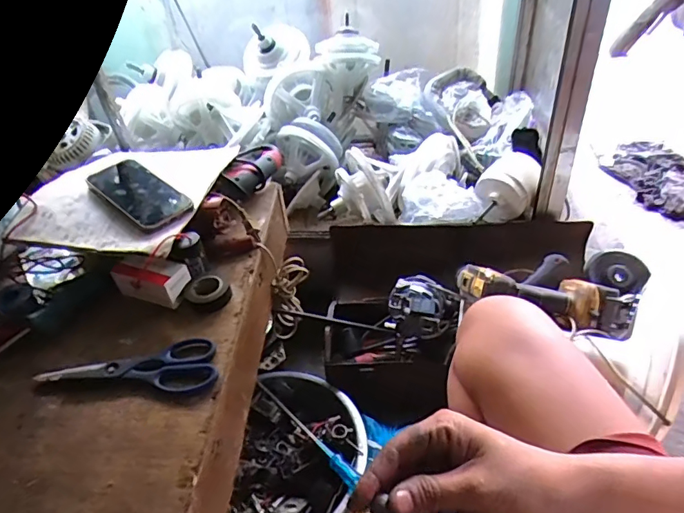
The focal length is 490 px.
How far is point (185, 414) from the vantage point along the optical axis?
19.95 inches

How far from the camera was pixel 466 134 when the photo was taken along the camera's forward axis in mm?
985

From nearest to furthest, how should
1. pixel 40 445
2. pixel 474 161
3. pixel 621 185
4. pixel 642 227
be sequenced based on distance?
1. pixel 40 445
2. pixel 474 161
3. pixel 642 227
4. pixel 621 185

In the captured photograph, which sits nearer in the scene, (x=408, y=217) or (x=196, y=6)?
(x=408, y=217)

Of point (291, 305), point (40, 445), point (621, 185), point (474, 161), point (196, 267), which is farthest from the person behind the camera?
point (621, 185)

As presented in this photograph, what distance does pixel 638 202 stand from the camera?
1.296m

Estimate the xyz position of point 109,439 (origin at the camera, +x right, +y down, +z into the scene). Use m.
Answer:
(-0.235, 0.186, 0.491)

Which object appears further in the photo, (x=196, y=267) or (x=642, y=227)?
(x=642, y=227)

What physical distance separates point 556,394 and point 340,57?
0.772 metres

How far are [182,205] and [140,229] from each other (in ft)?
0.202

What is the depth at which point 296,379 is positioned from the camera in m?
0.821

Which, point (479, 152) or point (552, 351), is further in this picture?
point (479, 152)

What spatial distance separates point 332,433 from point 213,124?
647mm

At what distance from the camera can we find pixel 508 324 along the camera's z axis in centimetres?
54.1

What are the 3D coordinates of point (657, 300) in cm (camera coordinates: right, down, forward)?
(67.3, 9.4, 103.6)

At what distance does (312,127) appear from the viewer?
0.952m

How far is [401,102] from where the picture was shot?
3.304ft

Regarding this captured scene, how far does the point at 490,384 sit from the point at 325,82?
0.751 m

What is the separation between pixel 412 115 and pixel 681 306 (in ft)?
2.254

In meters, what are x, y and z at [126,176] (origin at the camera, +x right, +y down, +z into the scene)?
(-0.307, -0.114, 0.692)

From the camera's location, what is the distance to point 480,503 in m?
0.286

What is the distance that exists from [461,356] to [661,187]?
42.55 inches

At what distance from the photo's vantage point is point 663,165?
1.347 m
